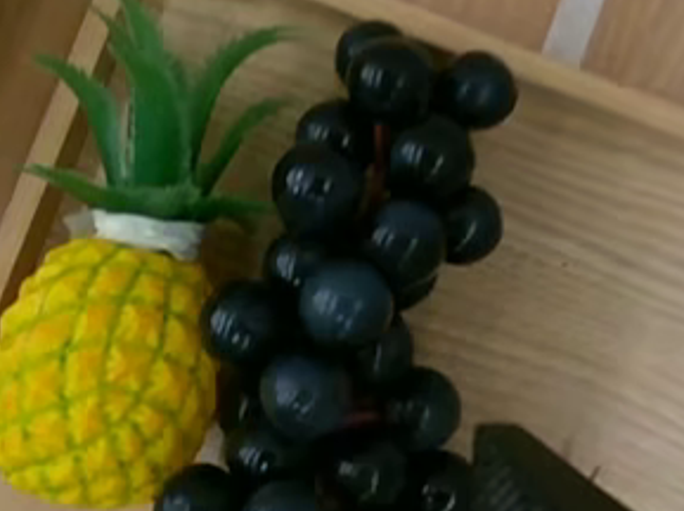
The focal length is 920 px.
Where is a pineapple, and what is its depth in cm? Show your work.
Pixel: (95, 400)
Edges: (80, 504), (168, 51)
Size in the image = sqrt((168 - 80)^2 + (504 - 51)^2) = 461 px
Real size: about 11.0 cm
Depth = focal length * real size / size in the image = 920 * 11.0 / 461 = 22.0 cm
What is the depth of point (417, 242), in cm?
20.9
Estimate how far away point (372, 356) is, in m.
0.214
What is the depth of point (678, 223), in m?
0.256
